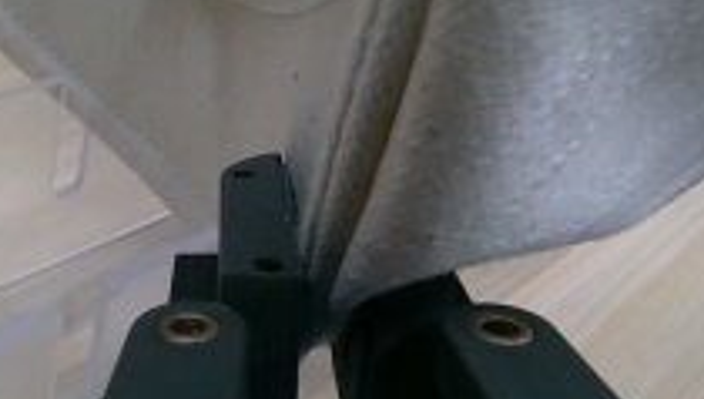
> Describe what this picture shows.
A dark gripper is pinching a folded piece of light grey fabric above a pale wood-grain surface, with something clear and see-through on the left.
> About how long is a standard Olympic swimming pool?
An Olympic swimming pool is 50 metres long.
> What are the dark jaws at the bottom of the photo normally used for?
Gripping and holding things
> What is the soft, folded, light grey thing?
A piece of fabric
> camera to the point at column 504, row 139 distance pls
about 7.7 cm
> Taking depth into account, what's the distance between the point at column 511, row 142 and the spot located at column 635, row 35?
about 1.5 cm
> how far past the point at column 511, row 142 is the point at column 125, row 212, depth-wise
about 15.3 cm
